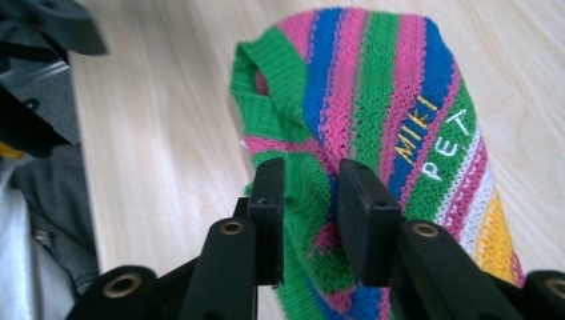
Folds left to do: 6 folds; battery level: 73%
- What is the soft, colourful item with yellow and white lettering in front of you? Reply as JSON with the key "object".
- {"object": "knitted garment"}
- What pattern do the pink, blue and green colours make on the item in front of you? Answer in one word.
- Stripes
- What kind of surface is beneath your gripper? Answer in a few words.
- A light wooden surface
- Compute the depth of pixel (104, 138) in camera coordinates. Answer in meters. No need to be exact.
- 0.19 m
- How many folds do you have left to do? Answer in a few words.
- 6 folds
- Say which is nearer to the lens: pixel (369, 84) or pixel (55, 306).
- pixel (369, 84)
